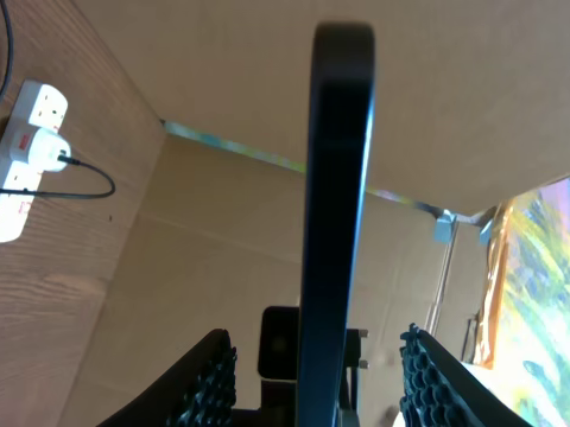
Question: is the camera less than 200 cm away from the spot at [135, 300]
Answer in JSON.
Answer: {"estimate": true}

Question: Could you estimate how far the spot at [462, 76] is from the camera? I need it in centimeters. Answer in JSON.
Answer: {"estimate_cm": 42.0}

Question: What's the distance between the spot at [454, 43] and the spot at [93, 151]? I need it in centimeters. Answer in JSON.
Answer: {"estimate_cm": 58.4}

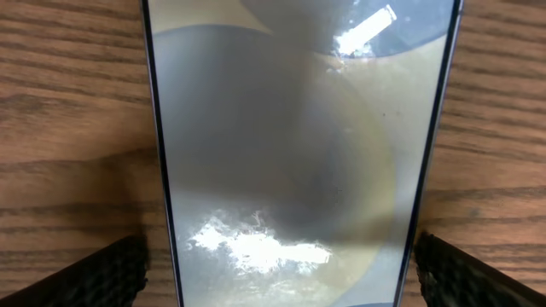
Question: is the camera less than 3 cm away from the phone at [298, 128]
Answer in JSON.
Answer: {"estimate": false}

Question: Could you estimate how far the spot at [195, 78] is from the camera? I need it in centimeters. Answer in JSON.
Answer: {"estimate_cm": 7.6}

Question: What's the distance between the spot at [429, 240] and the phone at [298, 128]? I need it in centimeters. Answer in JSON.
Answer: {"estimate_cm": 5.5}

